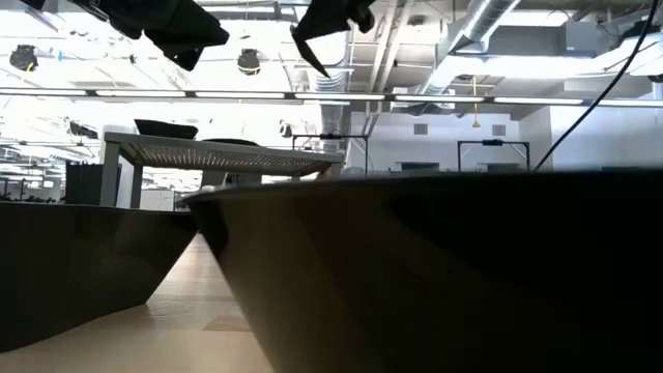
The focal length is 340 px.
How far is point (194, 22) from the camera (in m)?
0.276
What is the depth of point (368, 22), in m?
0.490
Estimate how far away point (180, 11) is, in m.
0.274
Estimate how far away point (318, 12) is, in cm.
44.3
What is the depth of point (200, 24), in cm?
27.7
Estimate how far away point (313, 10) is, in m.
0.443
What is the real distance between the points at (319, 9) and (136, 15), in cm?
24.2
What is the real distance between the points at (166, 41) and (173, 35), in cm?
0.9
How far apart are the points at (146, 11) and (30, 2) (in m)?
0.160
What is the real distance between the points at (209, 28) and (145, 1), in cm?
5.7
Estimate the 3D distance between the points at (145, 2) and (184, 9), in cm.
3.4
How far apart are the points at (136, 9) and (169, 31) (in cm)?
4.3
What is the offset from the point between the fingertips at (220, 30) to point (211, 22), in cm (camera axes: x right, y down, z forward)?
-0.3, -0.1, -1.2
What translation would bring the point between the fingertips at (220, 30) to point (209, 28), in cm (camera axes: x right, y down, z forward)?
-0.5, 0.4, -1.2
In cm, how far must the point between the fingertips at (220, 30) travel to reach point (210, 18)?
1.3
